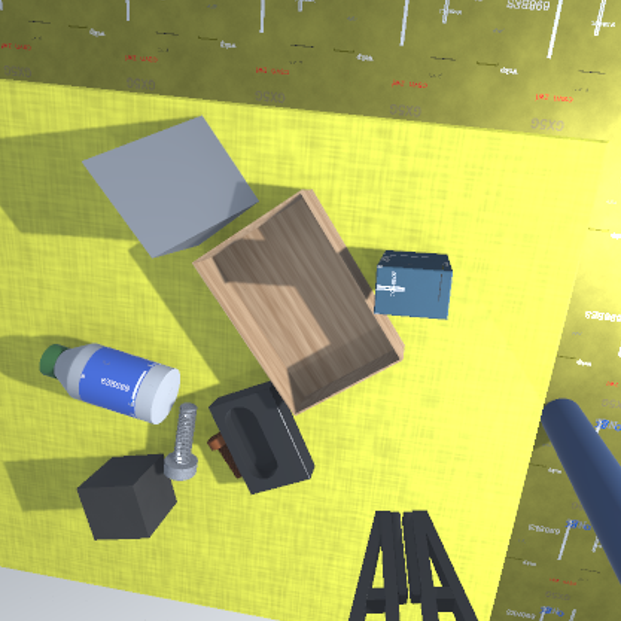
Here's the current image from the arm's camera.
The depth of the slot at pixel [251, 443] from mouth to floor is 14mm.
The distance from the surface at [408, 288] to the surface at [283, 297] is 140mm.
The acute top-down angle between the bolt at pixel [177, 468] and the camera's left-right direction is 78°.
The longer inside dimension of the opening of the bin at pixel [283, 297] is 147mm.
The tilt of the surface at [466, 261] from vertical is 90°.
